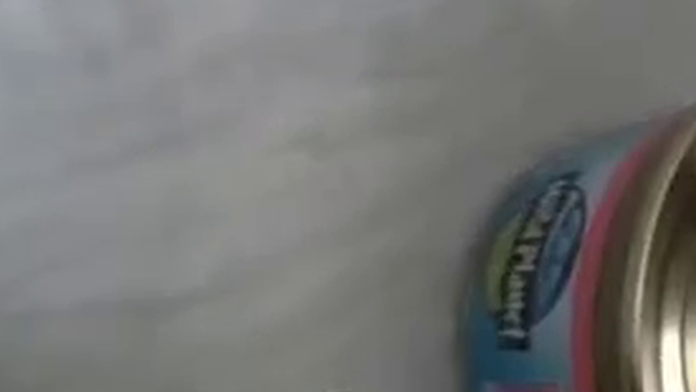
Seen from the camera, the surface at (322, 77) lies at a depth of 135 millimetres.
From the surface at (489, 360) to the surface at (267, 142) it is 50 millimetres.
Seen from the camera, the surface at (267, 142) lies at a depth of 129 millimetres.
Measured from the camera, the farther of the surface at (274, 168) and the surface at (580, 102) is the surface at (580, 102).
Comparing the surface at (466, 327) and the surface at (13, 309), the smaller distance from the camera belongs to the surface at (13, 309).
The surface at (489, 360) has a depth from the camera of 133 millimetres.
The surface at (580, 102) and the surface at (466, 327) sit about 53 millimetres from each other.
